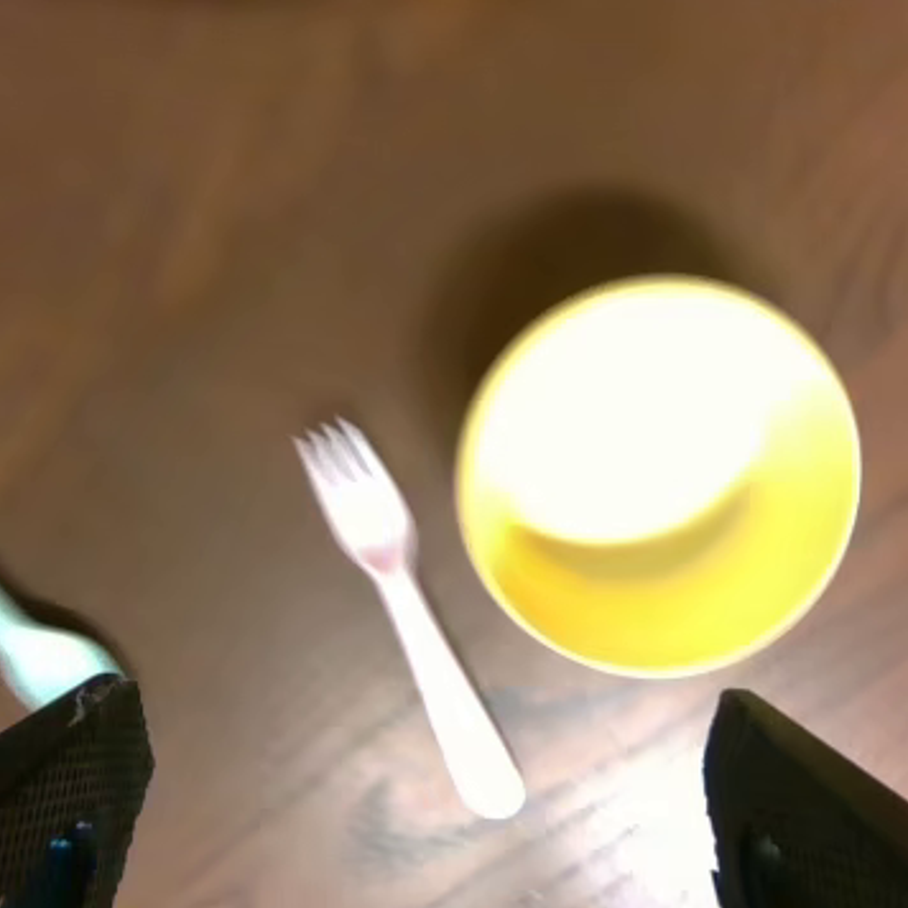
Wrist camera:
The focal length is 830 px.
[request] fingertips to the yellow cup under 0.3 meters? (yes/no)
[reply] yes
